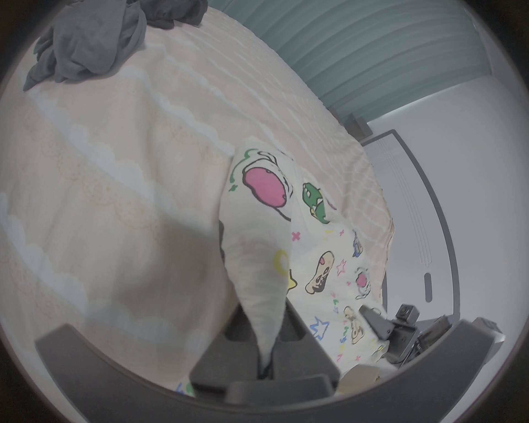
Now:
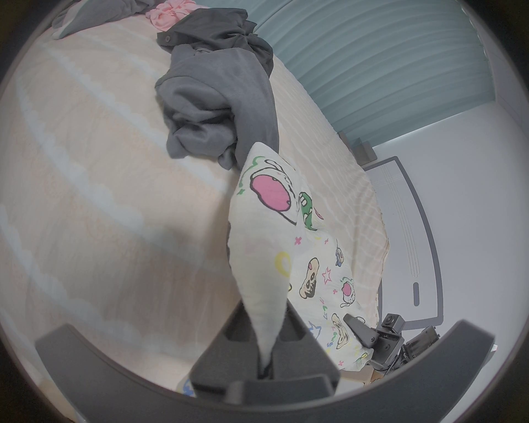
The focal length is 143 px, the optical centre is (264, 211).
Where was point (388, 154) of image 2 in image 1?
[385, 127]
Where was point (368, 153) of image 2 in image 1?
[363, 129]
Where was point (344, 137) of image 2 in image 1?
[334, 113]
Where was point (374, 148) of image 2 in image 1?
[368, 123]
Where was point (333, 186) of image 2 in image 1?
[299, 130]
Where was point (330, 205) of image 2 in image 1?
[284, 145]
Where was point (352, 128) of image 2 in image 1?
[343, 103]
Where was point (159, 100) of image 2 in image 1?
out of view
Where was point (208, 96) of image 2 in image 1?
out of view
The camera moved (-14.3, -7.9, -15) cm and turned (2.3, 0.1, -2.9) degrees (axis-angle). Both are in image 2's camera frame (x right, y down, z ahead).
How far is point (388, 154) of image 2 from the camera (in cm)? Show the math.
Same point in image 1: (385, 127)
Lens distortion: too large to triangulate
Depth by eye ~ 115.9 cm
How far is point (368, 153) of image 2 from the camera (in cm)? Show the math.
Same point in image 1: (363, 129)
Lens distortion: too large to triangulate
Depth by eye ~ 130.1 cm
